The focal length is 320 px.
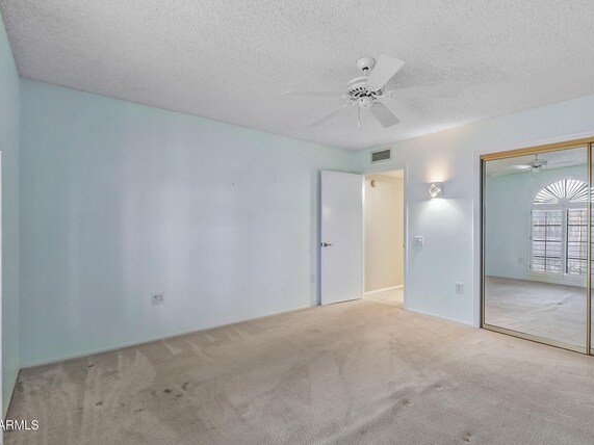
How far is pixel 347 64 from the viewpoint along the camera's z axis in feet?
8.17

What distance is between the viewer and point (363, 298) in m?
5.33

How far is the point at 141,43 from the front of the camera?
2.24 metres

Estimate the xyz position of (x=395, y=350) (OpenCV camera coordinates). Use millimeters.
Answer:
(973, 1263, 3162)

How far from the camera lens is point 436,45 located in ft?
7.25

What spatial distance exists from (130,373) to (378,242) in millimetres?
4449

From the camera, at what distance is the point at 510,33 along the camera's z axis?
6.83ft

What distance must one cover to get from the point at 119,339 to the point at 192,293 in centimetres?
83

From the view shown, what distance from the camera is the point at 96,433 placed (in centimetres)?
194

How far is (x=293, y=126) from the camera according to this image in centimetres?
410

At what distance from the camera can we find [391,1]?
1.80m

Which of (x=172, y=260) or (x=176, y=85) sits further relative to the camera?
(x=172, y=260)

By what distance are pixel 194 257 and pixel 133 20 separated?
2395mm

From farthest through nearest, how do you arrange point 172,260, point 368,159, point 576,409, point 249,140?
point 368,159
point 249,140
point 172,260
point 576,409

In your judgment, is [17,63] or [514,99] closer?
[17,63]

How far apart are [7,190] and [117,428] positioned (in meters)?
1.75

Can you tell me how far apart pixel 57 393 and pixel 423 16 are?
356 cm

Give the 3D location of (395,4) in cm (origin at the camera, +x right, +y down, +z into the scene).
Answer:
(56, -124, 183)

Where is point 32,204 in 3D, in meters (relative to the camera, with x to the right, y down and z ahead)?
(-2.30, -0.16, 2.80)

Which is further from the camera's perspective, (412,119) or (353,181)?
(353,181)

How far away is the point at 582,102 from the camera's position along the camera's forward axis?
10.2 ft

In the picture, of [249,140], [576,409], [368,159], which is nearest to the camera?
[576,409]

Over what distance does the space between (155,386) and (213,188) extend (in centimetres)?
218
